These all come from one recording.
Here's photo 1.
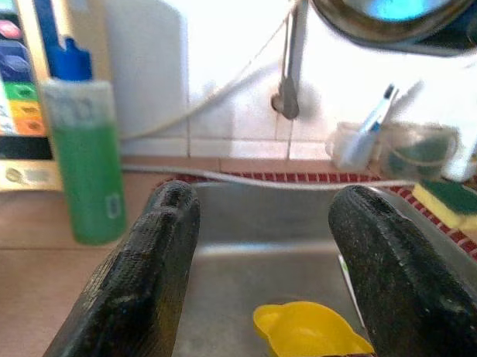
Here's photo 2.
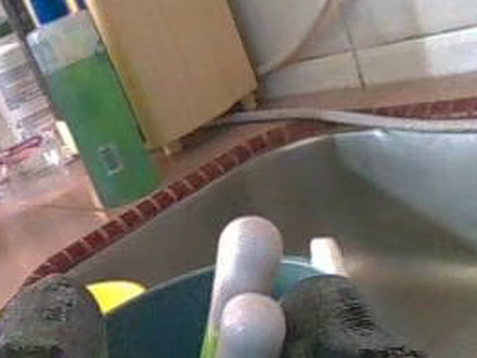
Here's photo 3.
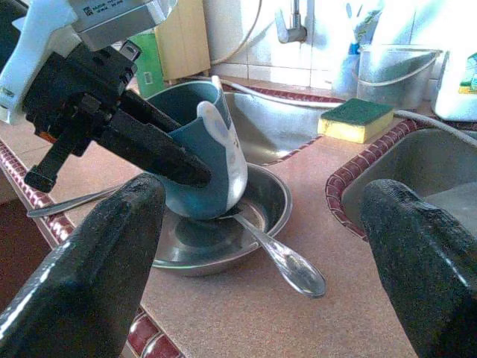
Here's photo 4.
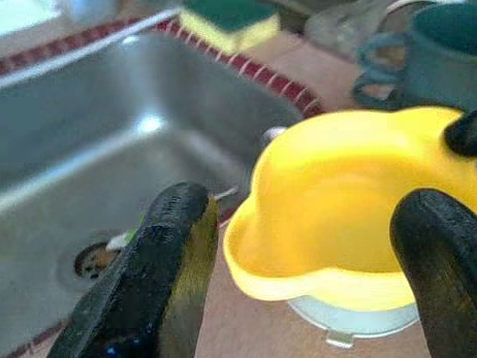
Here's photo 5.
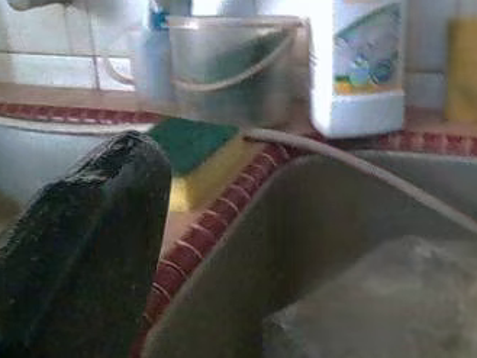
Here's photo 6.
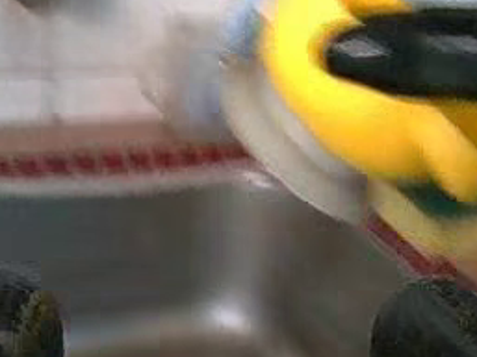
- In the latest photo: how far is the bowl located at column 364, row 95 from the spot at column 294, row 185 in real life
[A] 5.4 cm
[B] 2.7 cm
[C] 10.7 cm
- [A]
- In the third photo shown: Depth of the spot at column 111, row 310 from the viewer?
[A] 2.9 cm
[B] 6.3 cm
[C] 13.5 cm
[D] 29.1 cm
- [B]
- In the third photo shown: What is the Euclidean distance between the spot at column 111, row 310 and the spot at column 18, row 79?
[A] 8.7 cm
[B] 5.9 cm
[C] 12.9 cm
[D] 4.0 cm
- [C]
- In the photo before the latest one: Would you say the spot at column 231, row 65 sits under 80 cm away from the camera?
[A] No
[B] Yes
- [B]
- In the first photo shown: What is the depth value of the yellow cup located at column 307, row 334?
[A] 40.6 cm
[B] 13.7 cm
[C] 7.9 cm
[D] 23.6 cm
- [A]
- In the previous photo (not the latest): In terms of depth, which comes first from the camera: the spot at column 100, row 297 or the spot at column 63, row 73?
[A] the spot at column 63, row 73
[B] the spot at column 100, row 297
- [B]
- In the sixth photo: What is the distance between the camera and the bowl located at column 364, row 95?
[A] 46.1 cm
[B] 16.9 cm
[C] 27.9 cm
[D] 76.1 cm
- [C]
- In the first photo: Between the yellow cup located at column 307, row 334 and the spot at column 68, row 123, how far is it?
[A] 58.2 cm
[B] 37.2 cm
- [B]
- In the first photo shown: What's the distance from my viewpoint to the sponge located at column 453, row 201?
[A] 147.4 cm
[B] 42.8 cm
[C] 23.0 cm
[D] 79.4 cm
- [B]
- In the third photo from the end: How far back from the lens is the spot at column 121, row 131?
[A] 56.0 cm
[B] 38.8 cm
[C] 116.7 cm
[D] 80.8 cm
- [A]
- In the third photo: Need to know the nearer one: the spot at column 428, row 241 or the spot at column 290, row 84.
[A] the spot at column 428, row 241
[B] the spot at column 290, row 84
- [A]
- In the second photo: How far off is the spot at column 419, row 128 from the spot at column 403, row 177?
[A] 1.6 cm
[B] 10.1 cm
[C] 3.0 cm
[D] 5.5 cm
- [D]
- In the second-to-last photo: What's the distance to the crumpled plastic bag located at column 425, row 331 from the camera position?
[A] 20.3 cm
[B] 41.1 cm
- [B]
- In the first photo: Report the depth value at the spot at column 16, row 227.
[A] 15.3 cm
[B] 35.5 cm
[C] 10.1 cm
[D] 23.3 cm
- [B]
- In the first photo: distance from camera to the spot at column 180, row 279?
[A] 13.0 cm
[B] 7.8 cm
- [B]
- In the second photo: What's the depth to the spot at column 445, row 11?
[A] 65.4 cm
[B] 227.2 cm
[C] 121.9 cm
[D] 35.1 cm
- [A]
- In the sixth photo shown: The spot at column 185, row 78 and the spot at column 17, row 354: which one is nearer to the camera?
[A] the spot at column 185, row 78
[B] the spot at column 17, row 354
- [B]
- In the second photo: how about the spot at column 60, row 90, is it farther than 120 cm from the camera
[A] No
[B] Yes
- [A]
